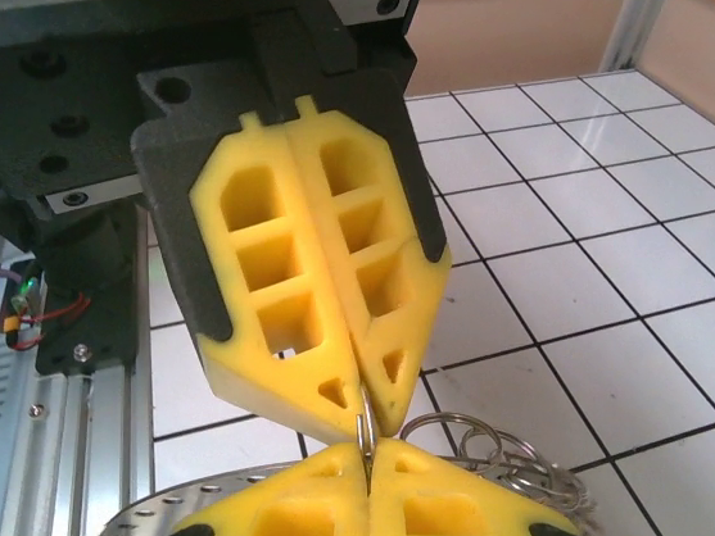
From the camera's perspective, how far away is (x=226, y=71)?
97mm

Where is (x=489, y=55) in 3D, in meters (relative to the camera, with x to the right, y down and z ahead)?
(0.195, -0.312, 0.753)

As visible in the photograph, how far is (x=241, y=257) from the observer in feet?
0.296

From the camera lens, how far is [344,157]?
0.102 meters

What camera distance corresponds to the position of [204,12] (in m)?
0.094

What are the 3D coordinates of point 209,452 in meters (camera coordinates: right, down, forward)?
(-0.100, 0.125, 0.338)

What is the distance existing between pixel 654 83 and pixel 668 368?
515 millimetres

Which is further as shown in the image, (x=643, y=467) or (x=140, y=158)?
(x=643, y=467)

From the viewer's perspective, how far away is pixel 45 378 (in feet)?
1.223

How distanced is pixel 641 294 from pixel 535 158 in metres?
0.213

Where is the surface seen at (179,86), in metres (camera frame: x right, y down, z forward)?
(-0.033, -0.034, 0.095)

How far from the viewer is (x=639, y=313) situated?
431 mm

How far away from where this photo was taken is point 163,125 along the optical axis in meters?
0.088

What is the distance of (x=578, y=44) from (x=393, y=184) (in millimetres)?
830

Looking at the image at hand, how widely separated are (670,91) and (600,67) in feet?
0.450

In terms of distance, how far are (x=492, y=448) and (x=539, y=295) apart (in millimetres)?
155

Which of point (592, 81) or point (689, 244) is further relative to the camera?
point (592, 81)

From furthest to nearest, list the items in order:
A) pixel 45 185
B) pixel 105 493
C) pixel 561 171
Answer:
1. pixel 561 171
2. pixel 105 493
3. pixel 45 185

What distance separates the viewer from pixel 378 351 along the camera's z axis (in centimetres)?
9.6

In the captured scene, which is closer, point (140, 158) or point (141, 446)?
point (140, 158)

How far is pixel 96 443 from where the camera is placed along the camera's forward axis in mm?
341

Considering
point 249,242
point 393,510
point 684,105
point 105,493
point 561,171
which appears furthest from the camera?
point 684,105
